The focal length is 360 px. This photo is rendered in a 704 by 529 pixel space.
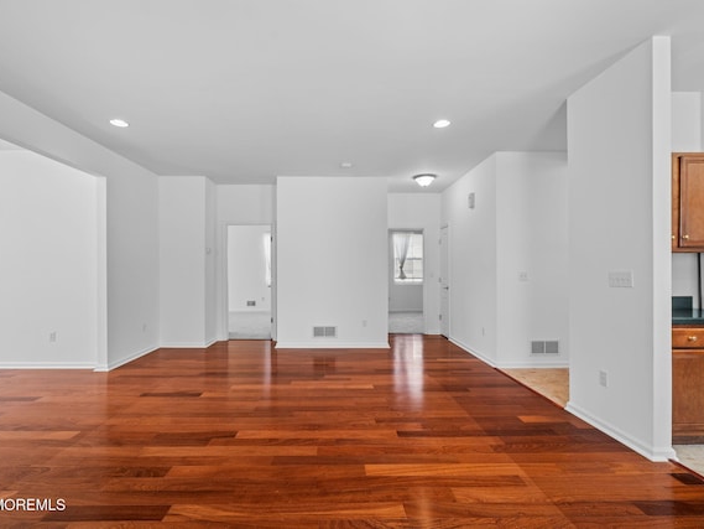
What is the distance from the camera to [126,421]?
2996mm

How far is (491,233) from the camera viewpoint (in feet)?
16.5

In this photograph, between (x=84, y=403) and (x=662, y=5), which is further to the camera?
(x=84, y=403)

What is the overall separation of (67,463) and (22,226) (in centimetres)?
376

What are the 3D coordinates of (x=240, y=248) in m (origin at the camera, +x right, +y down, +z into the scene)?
(-3.37, -0.48, 10.68)

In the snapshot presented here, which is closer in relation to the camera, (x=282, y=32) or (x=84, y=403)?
(x=282, y=32)

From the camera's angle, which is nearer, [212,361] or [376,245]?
[212,361]

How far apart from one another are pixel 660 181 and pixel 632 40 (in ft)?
3.17

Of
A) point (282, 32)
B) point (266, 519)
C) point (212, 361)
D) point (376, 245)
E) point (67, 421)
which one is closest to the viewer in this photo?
point (266, 519)

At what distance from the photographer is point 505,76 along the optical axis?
115 inches

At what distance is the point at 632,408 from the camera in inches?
104

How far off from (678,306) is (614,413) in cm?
120

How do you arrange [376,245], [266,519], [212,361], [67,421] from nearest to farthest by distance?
[266,519] → [67,421] → [212,361] → [376,245]

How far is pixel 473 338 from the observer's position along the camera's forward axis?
5.62 m

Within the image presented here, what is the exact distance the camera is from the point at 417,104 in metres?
3.37

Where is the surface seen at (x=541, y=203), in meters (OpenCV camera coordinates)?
(2.52, -0.81, 4.92)

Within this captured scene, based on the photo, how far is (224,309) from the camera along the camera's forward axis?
6.65m

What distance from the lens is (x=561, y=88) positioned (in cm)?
316

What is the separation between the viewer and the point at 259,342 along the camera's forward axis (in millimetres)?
6435

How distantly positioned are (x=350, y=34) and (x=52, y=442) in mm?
3622

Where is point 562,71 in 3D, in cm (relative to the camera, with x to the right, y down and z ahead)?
(163, -150, 286)

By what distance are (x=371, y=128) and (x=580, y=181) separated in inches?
81.1

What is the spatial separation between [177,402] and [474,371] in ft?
11.4
